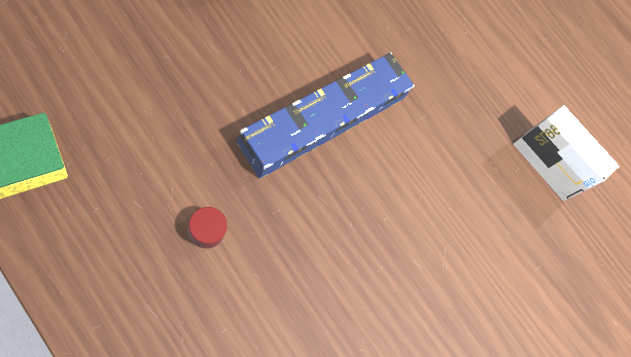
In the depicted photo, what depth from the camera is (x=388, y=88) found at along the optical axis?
71.8 cm

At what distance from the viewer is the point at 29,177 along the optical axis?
23.83 inches

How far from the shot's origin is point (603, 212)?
2.533ft

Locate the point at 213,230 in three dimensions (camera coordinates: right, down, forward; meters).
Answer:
(-0.099, 0.051, 0.639)

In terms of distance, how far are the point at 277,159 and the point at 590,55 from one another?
0.441 metres

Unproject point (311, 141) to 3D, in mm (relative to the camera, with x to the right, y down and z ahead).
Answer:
(-4, -38, 678)

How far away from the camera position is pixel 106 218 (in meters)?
0.643

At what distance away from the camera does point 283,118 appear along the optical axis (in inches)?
26.72

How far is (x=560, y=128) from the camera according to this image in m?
0.706

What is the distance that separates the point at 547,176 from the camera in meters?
0.760

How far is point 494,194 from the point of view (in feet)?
2.453

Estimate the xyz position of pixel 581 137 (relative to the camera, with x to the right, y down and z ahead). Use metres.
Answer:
(0.278, -0.043, 0.708)

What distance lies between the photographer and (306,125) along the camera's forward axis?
682mm
